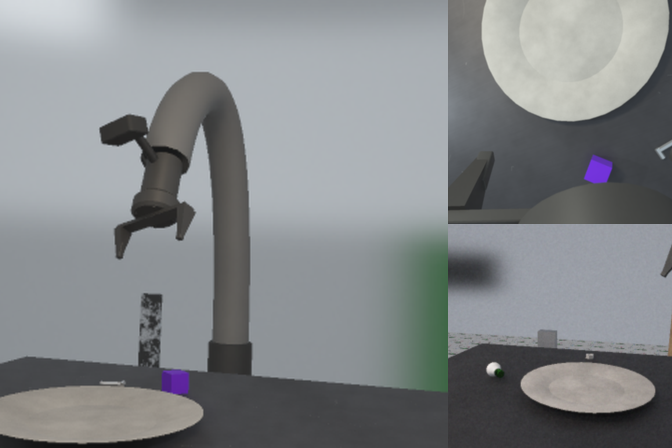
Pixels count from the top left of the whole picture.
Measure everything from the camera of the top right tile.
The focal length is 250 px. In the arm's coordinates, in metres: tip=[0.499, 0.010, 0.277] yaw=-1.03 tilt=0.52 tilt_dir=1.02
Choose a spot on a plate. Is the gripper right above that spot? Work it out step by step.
Plate: at (573, 52)
Spot straight below the gripper: (600, 121)
Gap right in the image: about -0.037 m
Gap up in the image: about 0.096 m
Image right, in the arm's axes = (cos(yaw), sin(yaw)) = (cos(-1.03), sin(-1.03)) = (0.515, -0.857)
Image up, in the arm's axes = (-sin(yaw), cos(yaw)) = (0.857, 0.515)
Move = gap right * image right + gap up * image up = -0.037 * (0.515, -0.857) + 0.096 * (0.857, 0.515) = (0.063, 0.081) m
Target = tip + move = (0.499, 0.010) + (0.063, 0.081) = (0.562, 0.091) m
Length of the move = sqrt(0.063^2 + 0.081^2) = 0.103 m
Lined up (within 0.02 m)? 0.103 >= 0.02, so no
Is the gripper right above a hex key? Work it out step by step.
Hex key: at (666, 146)
Spot straight below the gripper: (600, 121)
Gap right in the image: about 0.085 m
Gap up in the image: about -0.031 m
Image right, in the arm's axes = (cos(yaw), sin(yaw)) = (cos(-1.03), sin(-1.03)) = (0.515, -0.857)
Image up, in the arm's axes = (-sin(yaw), cos(yaw)) = (0.857, 0.515)
Move = gap right * image right + gap up * image up = 0.085 * (0.515, -0.857) + (-0.031) * (0.857, 0.515) = (0.017, -0.089) m
Target = tip + move = (0.499, 0.010) + (0.017, -0.089) = (0.516, -0.079) m
Length of the move = sqrt(0.017^2 + (-0.089)^2) = 0.091 m
Lined up (within 0.02 m)? 0.091 >= 0.02, so no
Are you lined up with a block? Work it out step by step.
Block: at (598, 170)
Spot straight below the gripper: (600, 121)
Gap right in the image: about -0.001 m
Gap up in the image: about -0.060 m
Image right, in the arm's axes = (cos(yaw), sin(yaw)) = (cos(-1.03), sin(-1.03)) = (0.515, -0.857)
Image up, in the arm's axes = (-sin(yaw), cos(yaw)) = (0.857, 0.515)
Move = gap right * image right + gap up * image up = -0.001 * (0.515, -0.857) + (-0.060) * (0.857, 0.515) = (-0.052, -0.030) m
Target = tip + move = (0.499, 0.010) + (-0.052, -0.030) = (0.447, -0.020) m
Length of the move = sqrt((-0.052)^2 + (-0.030)^2) = 0.060 m
Lined up (within 0.02 m)? 0.060 >= 0.02, so no
